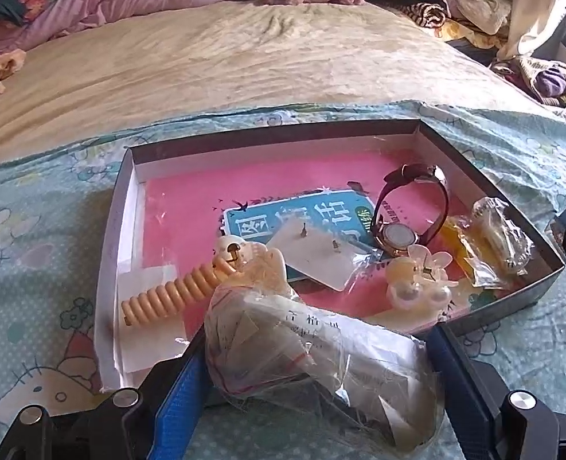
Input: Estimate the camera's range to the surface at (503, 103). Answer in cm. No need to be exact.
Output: ~54 cm.
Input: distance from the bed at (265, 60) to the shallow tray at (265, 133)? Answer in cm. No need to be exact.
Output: ~35 cm.
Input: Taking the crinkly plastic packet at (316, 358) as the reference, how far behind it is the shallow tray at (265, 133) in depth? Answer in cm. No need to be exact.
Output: ~24 cm.
